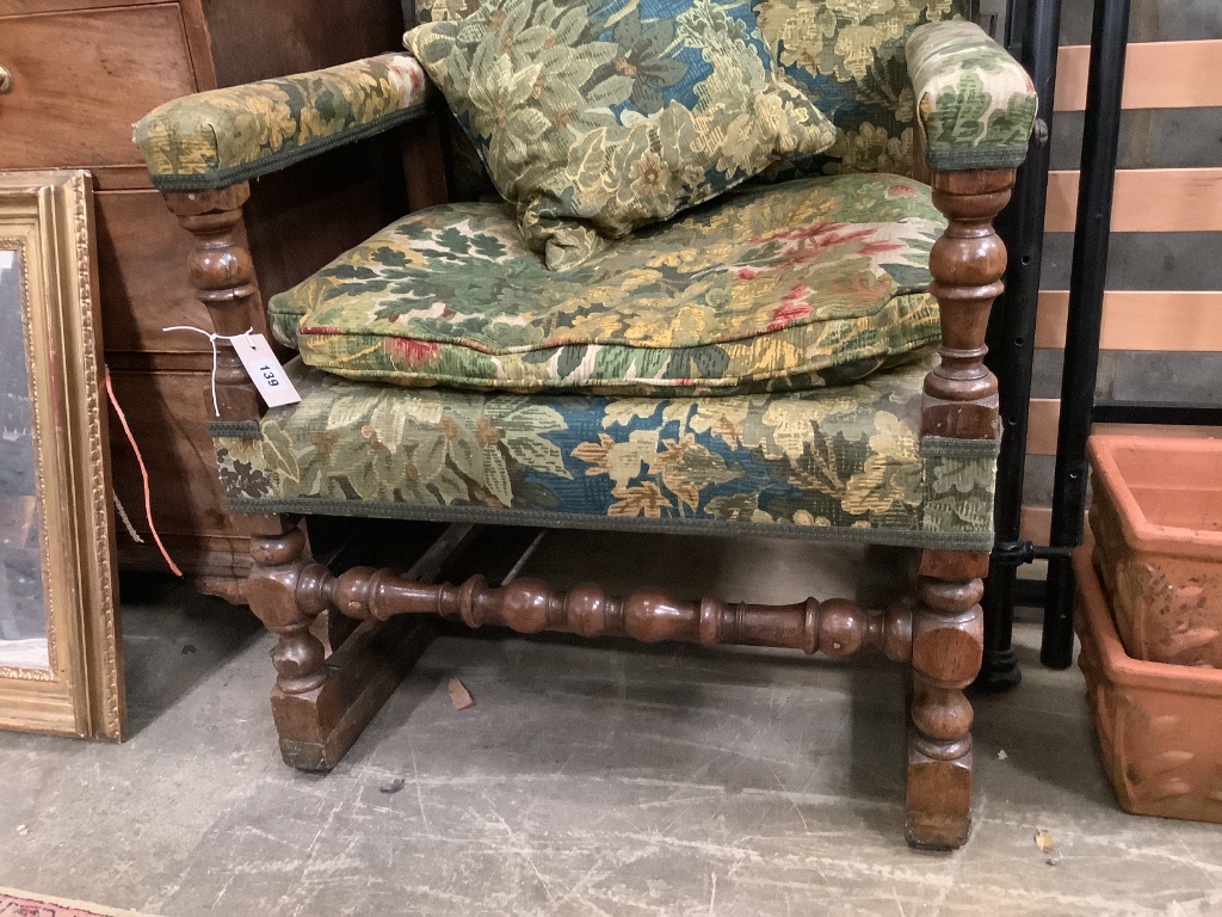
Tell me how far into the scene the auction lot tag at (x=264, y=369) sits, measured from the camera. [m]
Approximately 1.313 meters.
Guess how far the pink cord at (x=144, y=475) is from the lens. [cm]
Approximately 154.4 centimeters.
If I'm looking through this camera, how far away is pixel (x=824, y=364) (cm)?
Approximately 120.6 centimeters.
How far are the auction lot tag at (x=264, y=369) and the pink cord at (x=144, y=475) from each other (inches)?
Approximately 11.7 inches.
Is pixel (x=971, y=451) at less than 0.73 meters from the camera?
No.
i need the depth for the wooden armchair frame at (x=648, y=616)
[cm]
Approximately 131.9 centimeters.
